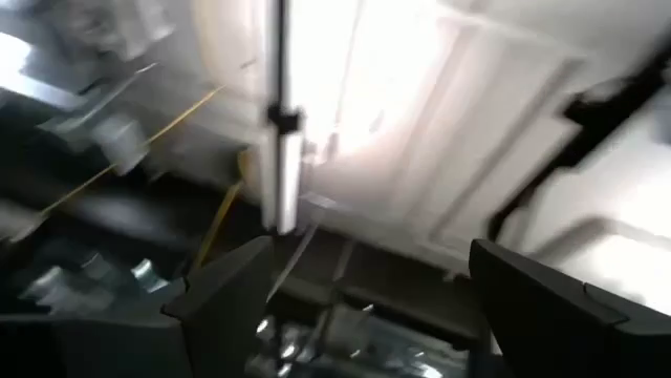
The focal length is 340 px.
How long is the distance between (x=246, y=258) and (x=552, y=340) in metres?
0.071

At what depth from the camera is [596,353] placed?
0.196ft

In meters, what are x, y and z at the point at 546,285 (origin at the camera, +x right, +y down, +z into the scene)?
(0.045, 0.020, 0.073)

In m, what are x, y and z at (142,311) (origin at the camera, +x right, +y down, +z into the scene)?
(-0.035, 0.021, 0.060)

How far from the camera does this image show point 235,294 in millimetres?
77

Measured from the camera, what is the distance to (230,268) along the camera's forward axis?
0.263 ft

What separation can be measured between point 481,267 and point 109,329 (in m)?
0.090

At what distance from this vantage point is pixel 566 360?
66 millimetres

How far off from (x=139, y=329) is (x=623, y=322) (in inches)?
3.05

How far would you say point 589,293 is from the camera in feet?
0.225

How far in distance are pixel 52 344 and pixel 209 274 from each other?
0.041 meters

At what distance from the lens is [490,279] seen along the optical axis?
0.307 feet

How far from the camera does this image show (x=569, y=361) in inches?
2.59

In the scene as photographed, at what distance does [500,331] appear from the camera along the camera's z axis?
0.291 ft

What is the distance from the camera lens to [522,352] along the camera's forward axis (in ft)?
0.262

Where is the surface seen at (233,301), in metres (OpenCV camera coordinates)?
(-0.024, 0.025, 0.077)

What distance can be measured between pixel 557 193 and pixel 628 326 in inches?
32.62
